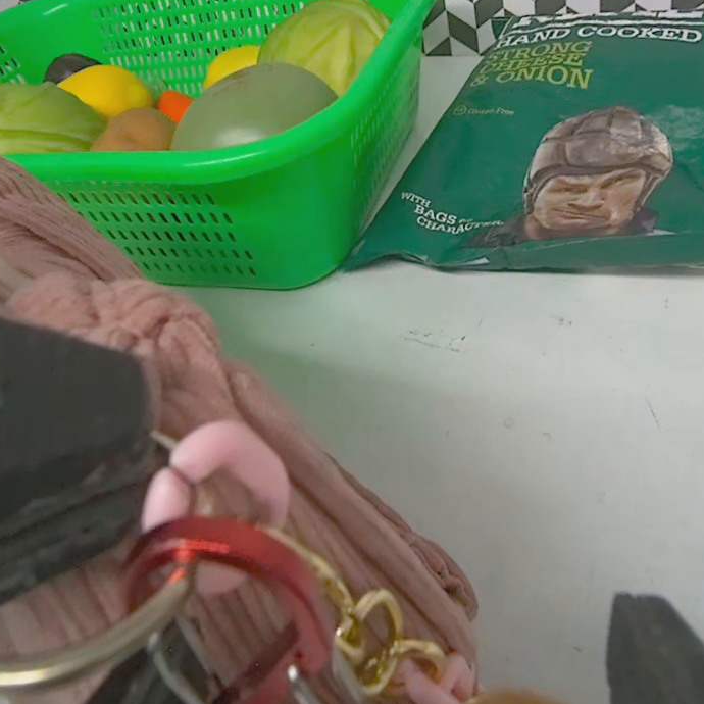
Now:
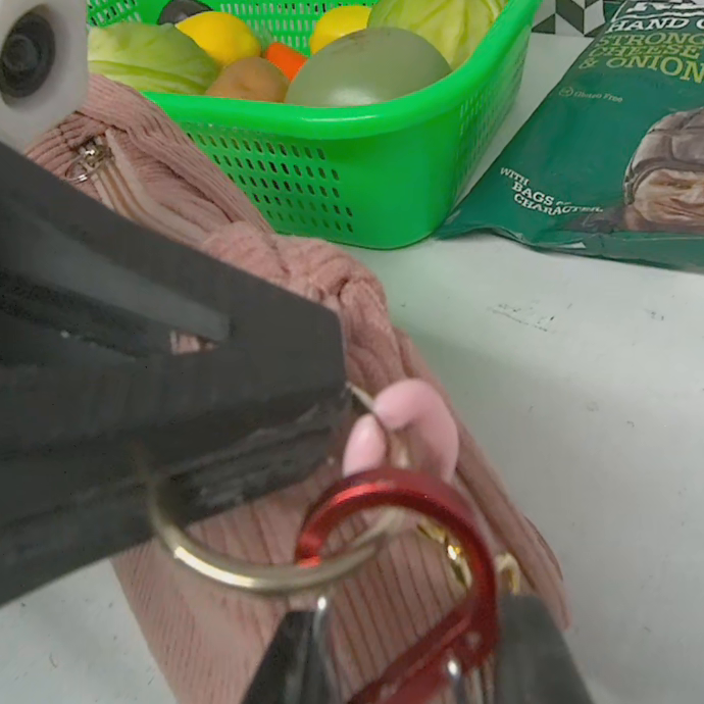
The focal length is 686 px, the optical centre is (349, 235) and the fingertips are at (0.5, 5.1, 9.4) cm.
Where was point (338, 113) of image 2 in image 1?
[223, 154]
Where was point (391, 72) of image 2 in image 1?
[275, 108]
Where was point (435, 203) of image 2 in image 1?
[338, 236]
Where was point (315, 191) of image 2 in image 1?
[211, 237]
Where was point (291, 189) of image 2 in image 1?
[185, 238]
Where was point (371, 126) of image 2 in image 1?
[257, 163]
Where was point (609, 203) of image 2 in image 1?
[509, 215]
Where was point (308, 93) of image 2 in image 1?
[194, 138]
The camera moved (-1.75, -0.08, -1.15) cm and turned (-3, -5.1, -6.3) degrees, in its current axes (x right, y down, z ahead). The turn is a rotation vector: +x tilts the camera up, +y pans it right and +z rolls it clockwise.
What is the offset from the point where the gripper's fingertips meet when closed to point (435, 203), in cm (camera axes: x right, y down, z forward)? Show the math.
Match in image 1: (338, 236)
Lens distortion: small
Without the rotation = (338, 236) rotated by (3, 5.1, 6.3) degrees = (401, 202)
Disparity in x = 401 - 435 = -34 px
Pixels from centre = 401 - 349 = 52 px
Depth = (focal length · move right - pixels from centre · move ahead) / disparity = (686 · (-1.75) - 52 · (-1.15)) / (-34) = (-1200.5 - (-59.8)) / (-34) = -1140.7 / (-34) = 33.6 cm
Right of the camera = (x - centre x) · depth / focal length = (435 - 349) · 33.6 / 686 = 4.2 cm
Down from the camera = (y - centre y) · depth / focal length = (203 - 235) · 33.6 / 686 = -1.6 cm
From the fingertips = (right, down, depth) - fingertips = (4.2, -1.6, 33.6) - (0.5, 5.1, 9.4) = (3.7, -6.7, 24.2) cm
Between the fingers? no
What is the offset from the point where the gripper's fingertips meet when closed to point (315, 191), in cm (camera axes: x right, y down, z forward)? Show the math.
Match in image 1: (211, 237)
Lens distortion: small
Without the rotation = (211, 237) rotated by (3, 5.1, 6.3) degrees = (276, 190)
Disparity in x = 276 - 315 = -39 px
Pixels from centre = 276 - 349 = -73 px
Depth = (focal length · move right - pixels from centre · move ahead) / disparity = (686 · (-1.75) - (-73) · (-1.15)) / (-39) = (-1200.5 - 83.95) / (-39) = -1284.45 / (-39) = 32.9 cm
Right of the camera = (x - centre x) · depth / focal length = (315 - 349) · 32.9 / 686 = -1.6 cm
Down from the camera = (y - centre y) · depth / focal length = (191 - 235) · 32.9 / 686 = -2.1 cm
From the fingertips = (right, down, depth) - fingertips = (-1.6, -2.1, 32.9) - (0.5, 5.1, 9.4) = (-2.1, -7.2, 23.5) cm
Between the fingers? no
